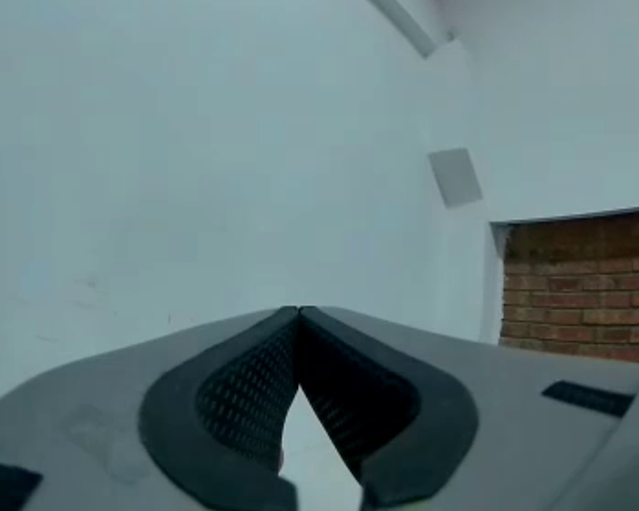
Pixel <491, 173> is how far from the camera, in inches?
35.1 in.

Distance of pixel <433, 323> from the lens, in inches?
37.3 in.

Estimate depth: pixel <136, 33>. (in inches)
10.8 in.

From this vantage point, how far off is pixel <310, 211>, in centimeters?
54.5 cm.

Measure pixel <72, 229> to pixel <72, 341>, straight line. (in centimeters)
14.8 cm.

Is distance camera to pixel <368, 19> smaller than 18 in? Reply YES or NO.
NO.

